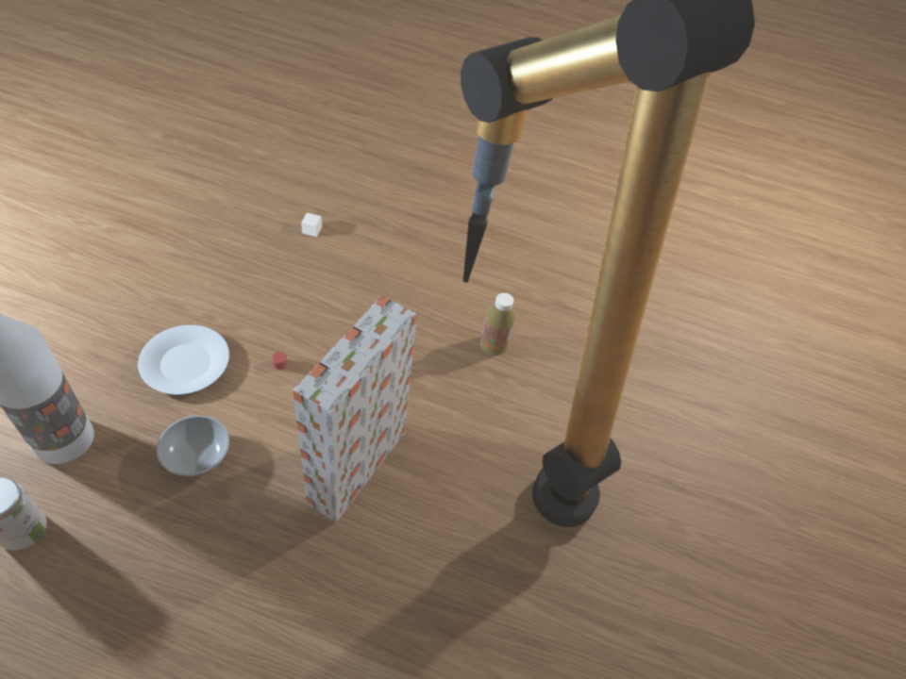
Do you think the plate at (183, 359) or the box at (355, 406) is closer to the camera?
the box
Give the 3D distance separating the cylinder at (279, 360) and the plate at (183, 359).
7 inches
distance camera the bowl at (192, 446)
44 inches
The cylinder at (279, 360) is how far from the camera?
48 inches
